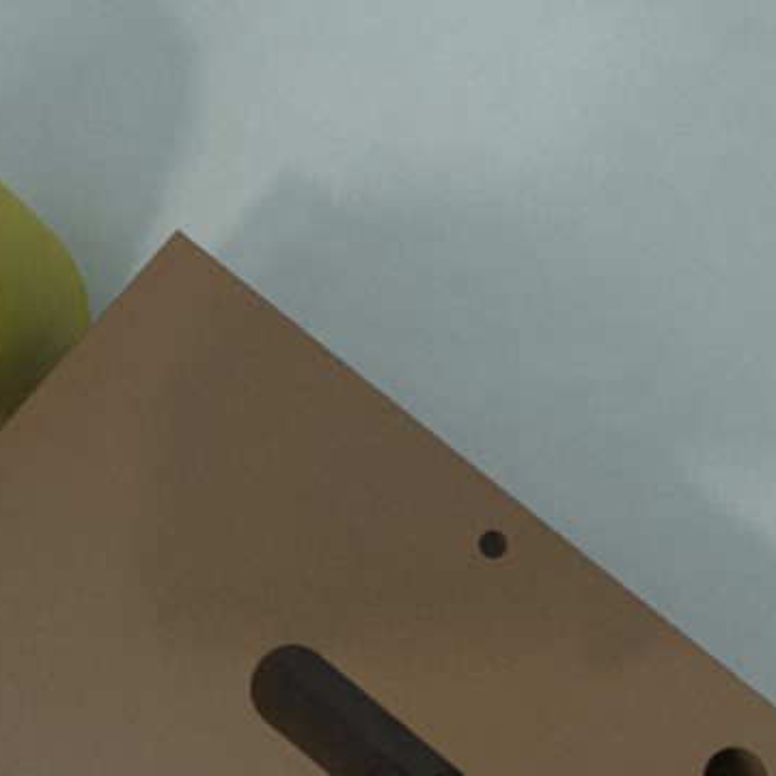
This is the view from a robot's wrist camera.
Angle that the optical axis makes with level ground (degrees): 81
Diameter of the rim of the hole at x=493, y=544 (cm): 0.6
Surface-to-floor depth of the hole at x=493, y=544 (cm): 1.0
